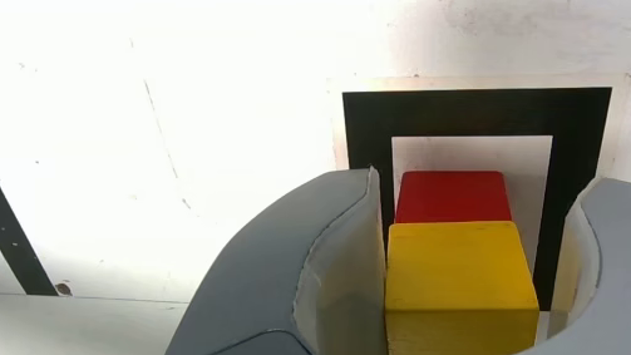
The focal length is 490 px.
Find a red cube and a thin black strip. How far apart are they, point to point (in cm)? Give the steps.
Red cube: pixel (449, 193), depth: about 18.1 cm
Thin black strip: pixel (6, 232), depth: about 24.7 cm
Difference across the image: about 21.6 cm
Depth difference = 24.7 - 18.1 = 6.6 cm
Distance = sqrt(difference across the image^2 + depth difference^2) = sqrt(21.6^2 + 6.6^2) = 22.6 cm
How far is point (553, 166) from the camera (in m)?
0.19
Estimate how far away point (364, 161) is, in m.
0.20
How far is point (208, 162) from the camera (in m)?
0.21
